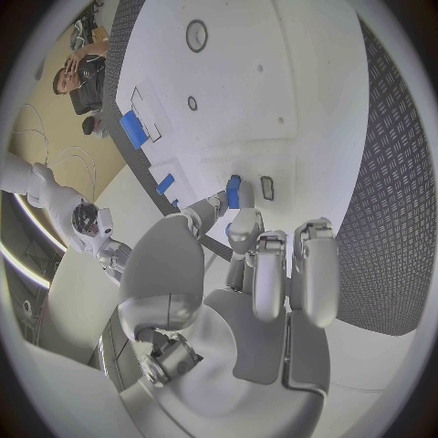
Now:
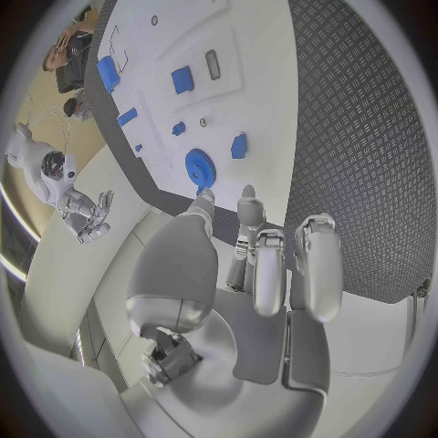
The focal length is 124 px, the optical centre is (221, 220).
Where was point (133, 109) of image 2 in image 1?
[169, 176]
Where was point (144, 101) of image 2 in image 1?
[182, 171]
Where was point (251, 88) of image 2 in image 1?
[301, 214]
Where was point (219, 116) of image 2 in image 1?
[266, 219]
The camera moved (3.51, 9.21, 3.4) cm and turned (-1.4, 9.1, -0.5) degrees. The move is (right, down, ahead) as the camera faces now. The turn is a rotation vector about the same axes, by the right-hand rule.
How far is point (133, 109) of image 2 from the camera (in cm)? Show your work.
Same point in image 1: (169, 176)
Lens distortion: too large to triangulate
Estimated depth: about 15.8 cm
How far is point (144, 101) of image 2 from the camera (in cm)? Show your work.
Same point in image 1: (182, 171)
Lens distortion: too large to triangulate
Estimated depth: about 15.1 cm
